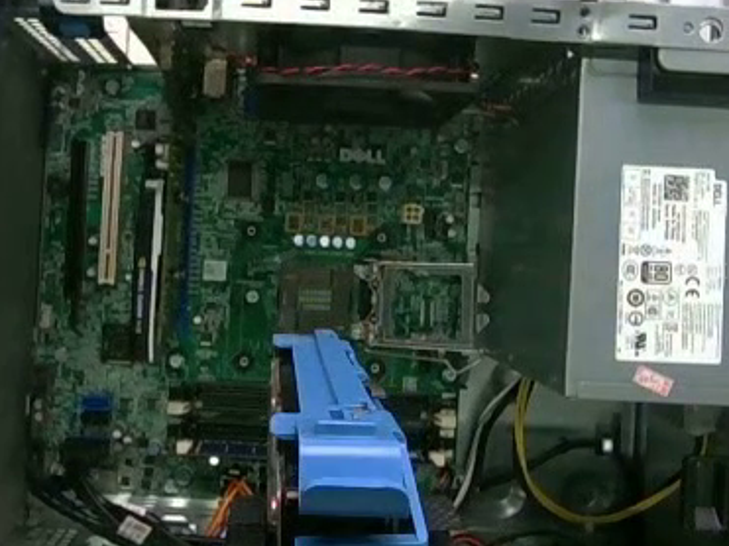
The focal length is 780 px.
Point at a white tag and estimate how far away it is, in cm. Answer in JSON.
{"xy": [672, 215], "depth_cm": 30.9}
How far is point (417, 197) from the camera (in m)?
0.449
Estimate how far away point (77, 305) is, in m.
0.440
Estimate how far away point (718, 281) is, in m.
0.308
